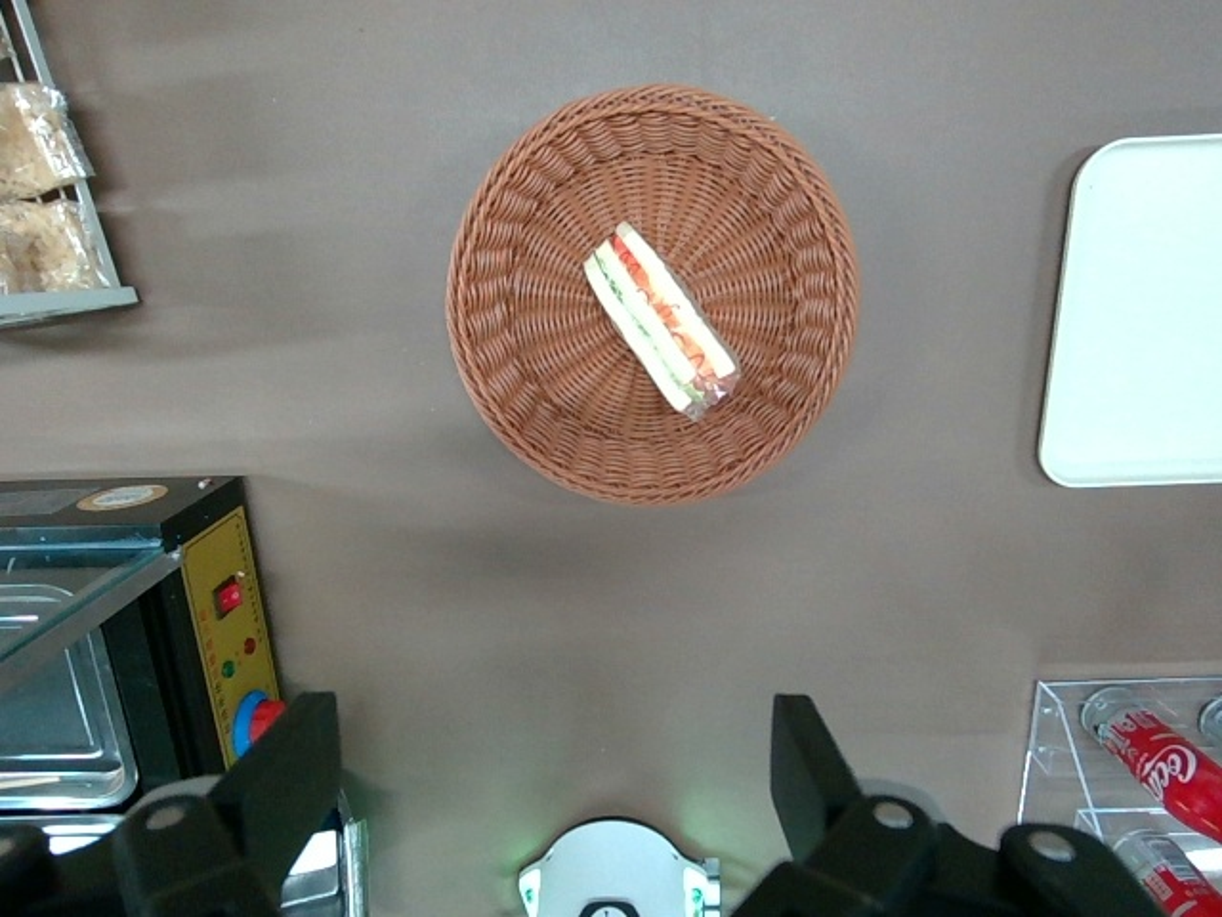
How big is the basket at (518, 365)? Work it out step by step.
True span ≈ 29.4 cm
Opposite edges: (505, 444), (800, 148)
Apparent span = sqrt((800 - 505)^2 + (444 - 148)^2) = 418 px
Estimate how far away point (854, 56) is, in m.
0.528
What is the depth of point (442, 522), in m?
0.640
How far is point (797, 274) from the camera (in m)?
0.553
